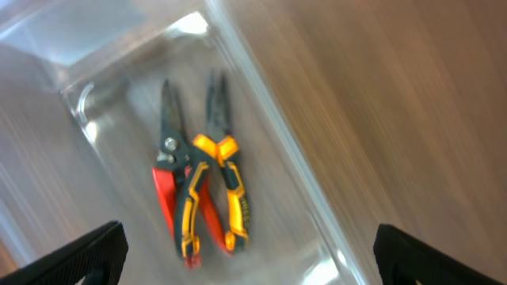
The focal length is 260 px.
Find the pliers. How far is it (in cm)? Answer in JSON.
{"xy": [185, 159], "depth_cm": 23.1}
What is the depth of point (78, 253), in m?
0.069
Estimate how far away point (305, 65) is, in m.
0.231
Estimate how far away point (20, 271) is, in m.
0.059
